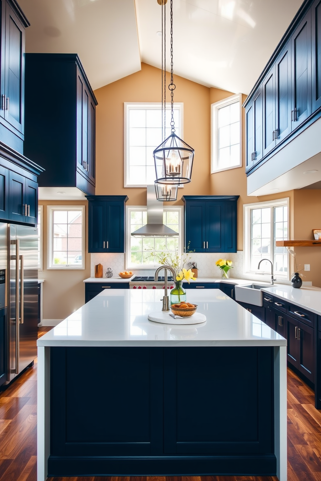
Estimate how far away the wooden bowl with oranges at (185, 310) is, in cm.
243.0
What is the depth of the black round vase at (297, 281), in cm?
423.8
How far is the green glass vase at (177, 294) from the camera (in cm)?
263.7
